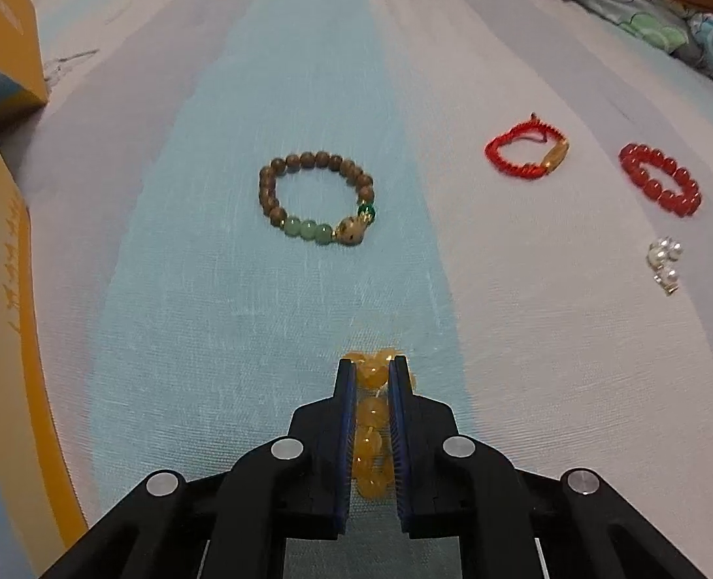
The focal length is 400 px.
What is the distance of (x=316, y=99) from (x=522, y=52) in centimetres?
25.5

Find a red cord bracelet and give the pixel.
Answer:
[526,147]

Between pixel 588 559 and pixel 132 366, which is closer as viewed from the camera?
pixel 588 559

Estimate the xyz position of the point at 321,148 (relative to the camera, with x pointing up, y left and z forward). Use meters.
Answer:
(0.079, 0.020, 0.215)

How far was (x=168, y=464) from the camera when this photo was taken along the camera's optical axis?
123mm

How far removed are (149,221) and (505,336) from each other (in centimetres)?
17.5

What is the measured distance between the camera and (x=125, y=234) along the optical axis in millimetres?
176

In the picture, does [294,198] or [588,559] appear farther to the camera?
[294,198]

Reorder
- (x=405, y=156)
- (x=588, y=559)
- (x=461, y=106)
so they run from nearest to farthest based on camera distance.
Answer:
(x=588, y=559), (x=405, y=156), (x=461, y=106)

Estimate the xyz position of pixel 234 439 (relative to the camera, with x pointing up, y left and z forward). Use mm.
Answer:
(-53, 43, 130)

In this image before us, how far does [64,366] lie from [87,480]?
0.051 meters

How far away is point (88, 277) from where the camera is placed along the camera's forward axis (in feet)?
0.531

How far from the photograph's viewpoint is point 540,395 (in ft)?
0.466

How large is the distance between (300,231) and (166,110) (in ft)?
0.537

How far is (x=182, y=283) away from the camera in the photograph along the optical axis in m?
0.162

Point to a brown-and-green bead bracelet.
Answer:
(317, 198)

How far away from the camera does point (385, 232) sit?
181 millimetres

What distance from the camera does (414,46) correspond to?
323 mm

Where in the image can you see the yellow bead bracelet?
[371,423]

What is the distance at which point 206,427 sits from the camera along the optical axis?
0.432 feet
